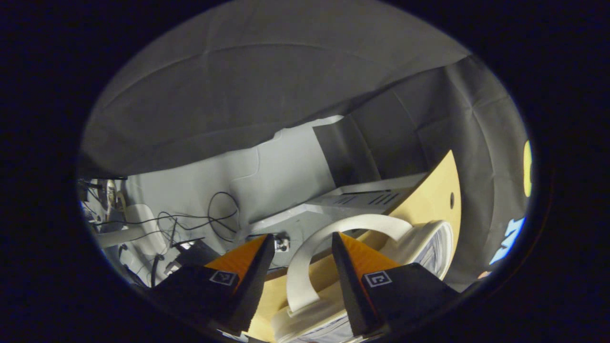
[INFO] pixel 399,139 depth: 0.857 m.
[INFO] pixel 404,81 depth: 0.580 m.
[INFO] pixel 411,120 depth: 0.706 m.
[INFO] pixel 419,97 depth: 0.575 m.
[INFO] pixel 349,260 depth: 0.091 m.
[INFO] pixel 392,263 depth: 0.077 m.
